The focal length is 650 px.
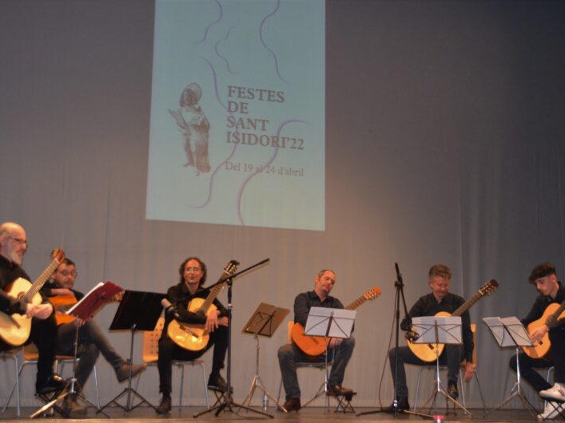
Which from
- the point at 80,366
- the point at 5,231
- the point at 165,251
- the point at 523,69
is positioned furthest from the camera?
the point at 523,69

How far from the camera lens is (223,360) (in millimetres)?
5573

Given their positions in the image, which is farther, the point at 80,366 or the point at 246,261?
the point at 246,261

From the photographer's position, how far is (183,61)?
6.76 meters

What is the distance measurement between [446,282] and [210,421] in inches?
108

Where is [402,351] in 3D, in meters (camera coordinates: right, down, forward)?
(1.09, 1.28, 5.88)

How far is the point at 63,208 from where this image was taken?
6207mm

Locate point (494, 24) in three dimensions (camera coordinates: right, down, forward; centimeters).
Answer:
(265, -234, 805)

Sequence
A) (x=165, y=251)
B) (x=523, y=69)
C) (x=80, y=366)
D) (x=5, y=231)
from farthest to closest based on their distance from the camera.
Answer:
(x=523, y=69), (x=165, y=251), (x=80, y=366), (x=5, y=231)

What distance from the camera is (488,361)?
23.7ft

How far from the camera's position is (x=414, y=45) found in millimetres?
7733

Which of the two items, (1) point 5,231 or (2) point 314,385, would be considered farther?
(2) point 314,385

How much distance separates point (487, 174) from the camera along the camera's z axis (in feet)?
25.3

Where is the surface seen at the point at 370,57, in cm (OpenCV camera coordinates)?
(103, -181, 755)

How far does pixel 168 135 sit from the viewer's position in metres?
6.59

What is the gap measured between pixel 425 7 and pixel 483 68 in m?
1.04

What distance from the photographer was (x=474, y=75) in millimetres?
7885

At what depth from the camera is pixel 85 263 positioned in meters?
6.17

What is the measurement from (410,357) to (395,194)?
7.13 feet

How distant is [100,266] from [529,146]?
524 cm

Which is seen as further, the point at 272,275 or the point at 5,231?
the point at 272,275

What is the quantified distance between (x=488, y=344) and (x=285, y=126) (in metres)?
3.34

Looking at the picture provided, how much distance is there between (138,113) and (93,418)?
3.30m
